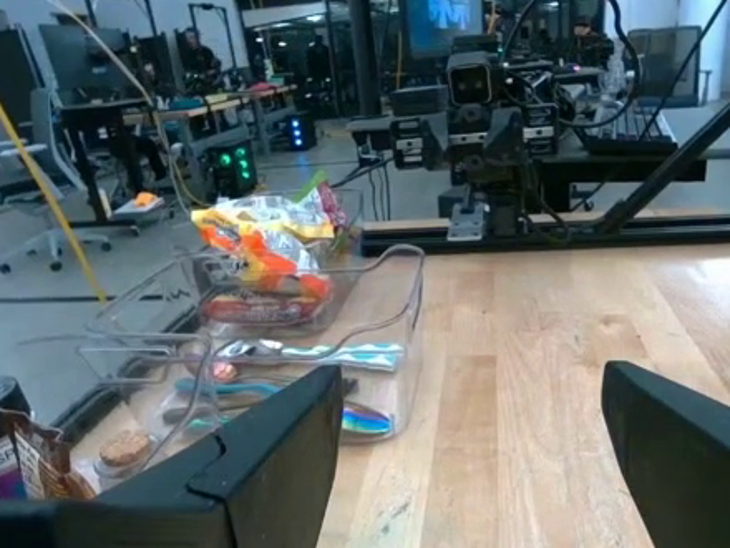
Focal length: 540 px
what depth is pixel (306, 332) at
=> 58.9 centimeters
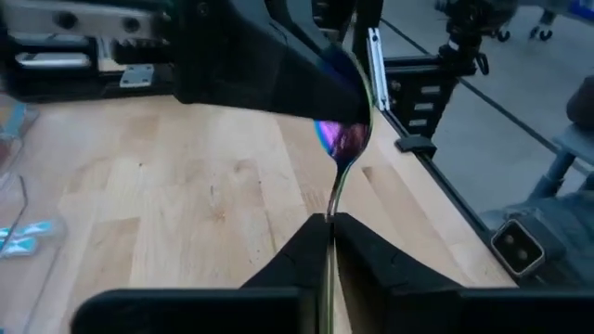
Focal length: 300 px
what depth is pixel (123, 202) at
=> 35.1 centimeters
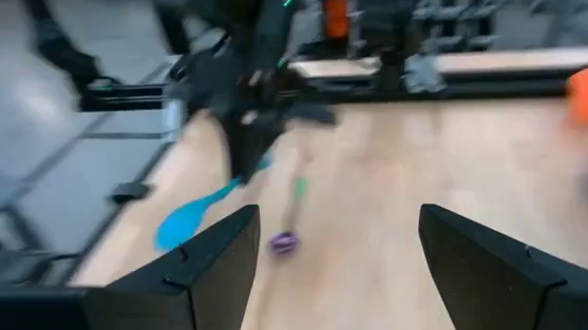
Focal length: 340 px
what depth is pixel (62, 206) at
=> 176.0 centimeters
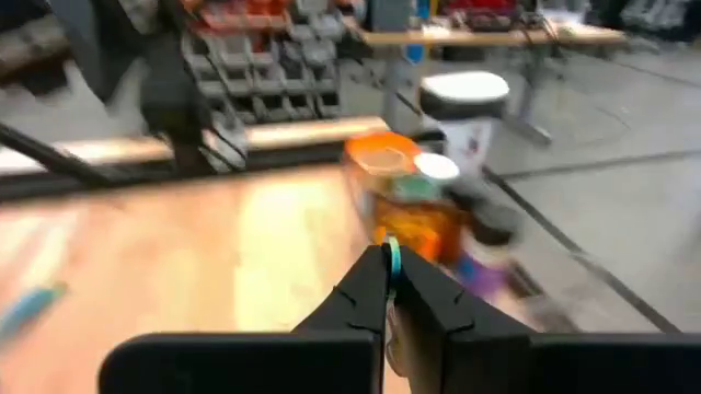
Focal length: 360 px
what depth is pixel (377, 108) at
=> 299.3 centimeters
